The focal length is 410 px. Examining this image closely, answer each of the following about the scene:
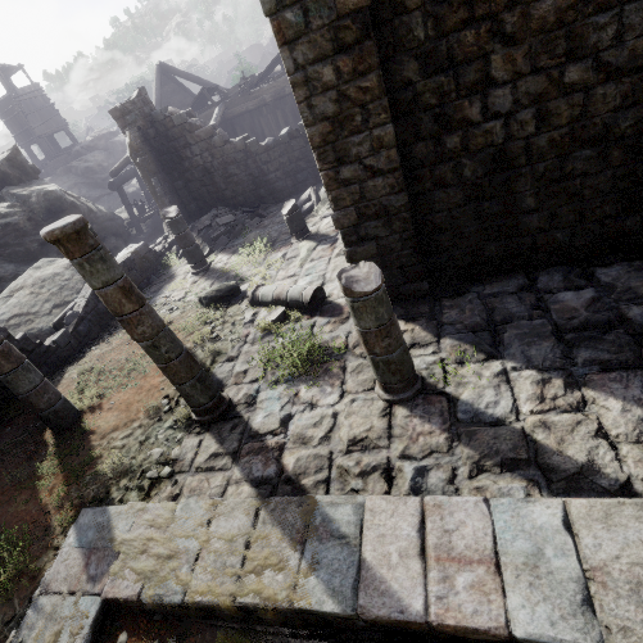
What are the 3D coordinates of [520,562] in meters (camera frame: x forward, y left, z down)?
(3.73, -1.81, 2.21)

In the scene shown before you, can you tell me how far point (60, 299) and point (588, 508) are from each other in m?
16.0

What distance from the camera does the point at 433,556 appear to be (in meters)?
4.00

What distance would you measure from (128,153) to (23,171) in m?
9.38

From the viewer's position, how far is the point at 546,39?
5.85m

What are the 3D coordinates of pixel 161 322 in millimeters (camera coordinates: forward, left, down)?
(6360, 2535, 31)

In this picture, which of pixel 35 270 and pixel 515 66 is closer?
pixel 515 66

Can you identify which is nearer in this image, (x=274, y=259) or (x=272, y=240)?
(x=274, y=259)

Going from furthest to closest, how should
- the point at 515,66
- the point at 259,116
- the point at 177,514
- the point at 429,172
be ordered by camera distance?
the point at 259,116 > the point at 429,172 > the point at 515,66 > the point at 177,514

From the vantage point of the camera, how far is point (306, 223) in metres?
13.0

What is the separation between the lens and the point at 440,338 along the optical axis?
23.3 feet

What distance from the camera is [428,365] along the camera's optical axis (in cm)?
666

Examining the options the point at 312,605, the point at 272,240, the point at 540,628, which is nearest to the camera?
the point at 540,628

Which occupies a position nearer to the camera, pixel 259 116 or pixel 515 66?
pixel 515 66

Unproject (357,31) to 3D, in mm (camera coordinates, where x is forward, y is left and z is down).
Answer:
(5740, -465, -3863)

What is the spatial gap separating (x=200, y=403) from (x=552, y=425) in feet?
17.5

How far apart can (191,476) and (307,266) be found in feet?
21.4

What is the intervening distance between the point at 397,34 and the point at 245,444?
6.45 m

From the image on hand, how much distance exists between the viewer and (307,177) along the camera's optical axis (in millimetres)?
17236

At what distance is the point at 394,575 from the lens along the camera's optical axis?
3.96 m

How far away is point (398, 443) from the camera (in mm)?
5610

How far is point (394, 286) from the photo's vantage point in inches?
323

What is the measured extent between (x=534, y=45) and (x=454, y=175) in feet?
6.11
